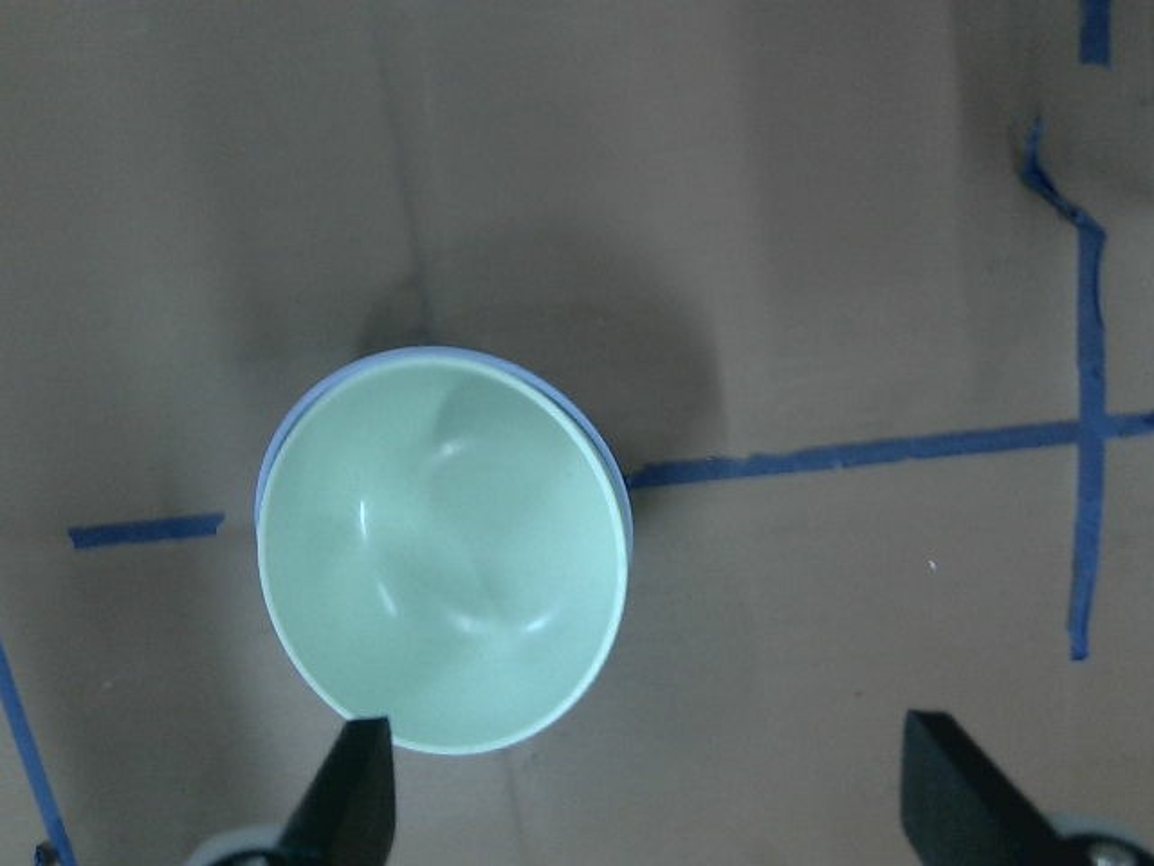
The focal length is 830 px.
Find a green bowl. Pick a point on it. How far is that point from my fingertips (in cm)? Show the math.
Where the fingertips would meet: at (644, 740), depth ~ 16.0 cm
Green bowl: at (446, 522), depth ~ 34.1 cm
Forward = object depth - fingertip depth = 34.1 - 16.0 = 18.1 cm
Right of the fingertips ~ -6.9 cm
Down from the fingertips ~ -2.1 cm
Total distance = sqrt(forward**2 + right**2 + down**2) = sqrt(18.1**2 + (-6.9)**2 + (-2.1)**2) = 19.5 cm
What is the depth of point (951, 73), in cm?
29.6
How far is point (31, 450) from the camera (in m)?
0.362
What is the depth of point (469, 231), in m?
0.324
